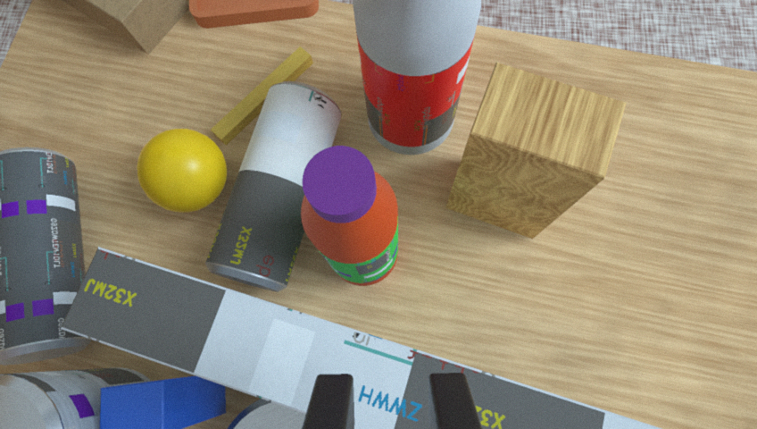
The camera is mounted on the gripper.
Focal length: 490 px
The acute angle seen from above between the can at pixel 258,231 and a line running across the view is 75 degrees.
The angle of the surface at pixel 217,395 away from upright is 0 degrees.
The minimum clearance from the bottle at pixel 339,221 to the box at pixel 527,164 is 0.04 m.
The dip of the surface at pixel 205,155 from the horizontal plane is 52 degrees.
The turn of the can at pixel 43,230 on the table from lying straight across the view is 76 degrees.
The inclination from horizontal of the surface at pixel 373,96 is 90 degrees.
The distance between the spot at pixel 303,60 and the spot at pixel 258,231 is 0.15 m.
